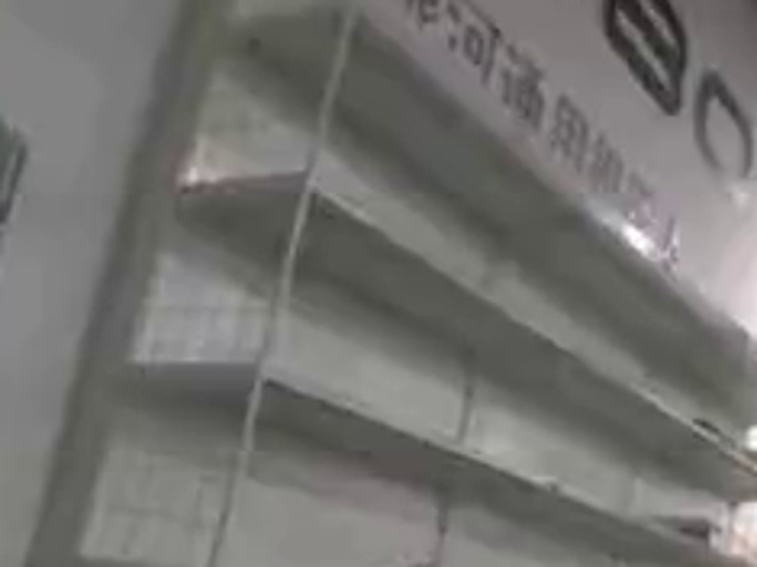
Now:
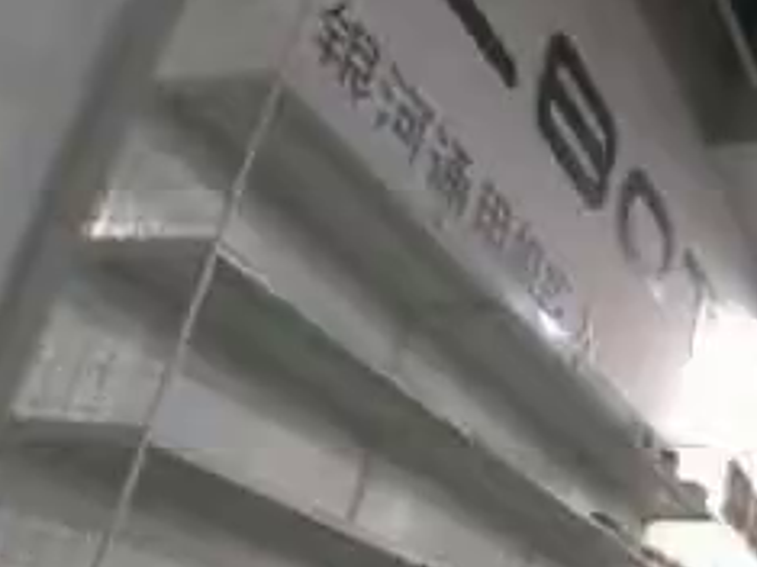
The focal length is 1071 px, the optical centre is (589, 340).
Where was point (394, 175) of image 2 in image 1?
[470, 97]
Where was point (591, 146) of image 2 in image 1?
[661, 51]
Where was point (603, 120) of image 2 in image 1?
[672, 23]
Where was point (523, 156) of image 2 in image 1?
[595, 67]
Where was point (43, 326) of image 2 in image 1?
[152, 275]
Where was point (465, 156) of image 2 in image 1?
[537, 72]
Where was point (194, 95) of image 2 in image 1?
[270, 35]
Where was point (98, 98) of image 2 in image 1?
[177, 46]
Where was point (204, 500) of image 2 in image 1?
[320, 431]
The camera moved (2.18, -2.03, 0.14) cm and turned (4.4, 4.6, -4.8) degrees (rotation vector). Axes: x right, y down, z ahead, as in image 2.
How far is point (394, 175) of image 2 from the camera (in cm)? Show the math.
In image 1: (470, 97)
Lens distortion: small
Corrected for the turn = (470, 97) rotated by (-4.4, -4.6, 4.8) degrees = (402, 167)
Parallax in x = 402 − 394 = 8 px, too small to triangulate
Depth ≈ 290.1 cm
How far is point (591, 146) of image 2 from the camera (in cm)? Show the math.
In image 1: (661, 51)
Lens distortion: small
Corrected for the turn = (661, 51) rotated by (-4.4, -4.6, 4.8) degrees = (594, 142)
Parallax in y = 142 − 146 = -4 px, too small to triangulate
Depth ≈ 408.1 cm
